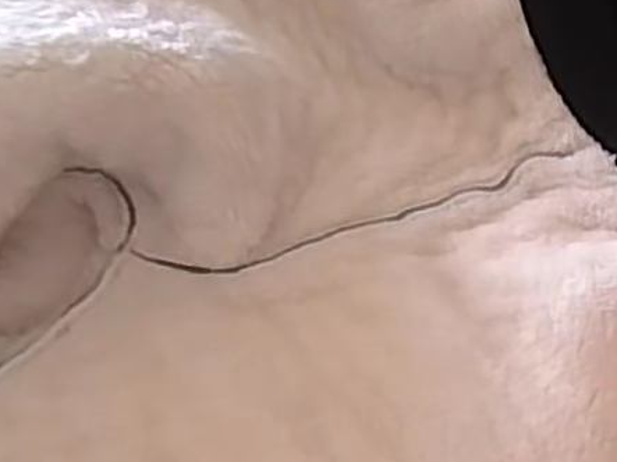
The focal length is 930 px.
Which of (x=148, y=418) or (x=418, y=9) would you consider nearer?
(x=148, y=418)

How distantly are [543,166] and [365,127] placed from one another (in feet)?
0.316

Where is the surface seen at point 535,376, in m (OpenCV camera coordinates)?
(0.100, 0.064, 0.404)

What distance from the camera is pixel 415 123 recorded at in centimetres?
49.5

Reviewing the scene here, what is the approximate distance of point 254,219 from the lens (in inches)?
17.59

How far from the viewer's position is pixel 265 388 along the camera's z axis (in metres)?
0.407

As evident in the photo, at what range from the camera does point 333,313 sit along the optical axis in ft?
1.434

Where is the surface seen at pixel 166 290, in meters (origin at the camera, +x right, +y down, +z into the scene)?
(-0.066, 0.028, 0.447)

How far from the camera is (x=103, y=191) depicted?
0.486 m

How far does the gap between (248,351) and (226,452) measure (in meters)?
0.051

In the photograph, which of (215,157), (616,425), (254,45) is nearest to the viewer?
(616,425)

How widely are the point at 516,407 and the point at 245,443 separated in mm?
117

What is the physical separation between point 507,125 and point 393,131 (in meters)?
0.061

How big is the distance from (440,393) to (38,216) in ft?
0.748

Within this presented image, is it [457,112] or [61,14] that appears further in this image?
[457,112]

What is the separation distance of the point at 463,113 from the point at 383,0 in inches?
2.89

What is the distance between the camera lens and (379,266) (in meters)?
0.452

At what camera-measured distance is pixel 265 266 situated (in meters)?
0.454

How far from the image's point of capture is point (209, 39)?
0.448 m

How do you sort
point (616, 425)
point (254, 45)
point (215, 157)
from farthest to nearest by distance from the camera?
point (254, 45), point (215, 157), point (616, 425)

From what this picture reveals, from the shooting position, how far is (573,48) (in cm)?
44.5

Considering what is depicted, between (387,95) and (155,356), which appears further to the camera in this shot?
(387,95)

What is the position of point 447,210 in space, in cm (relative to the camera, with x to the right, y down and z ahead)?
(7.1, -1.0, 46.8)
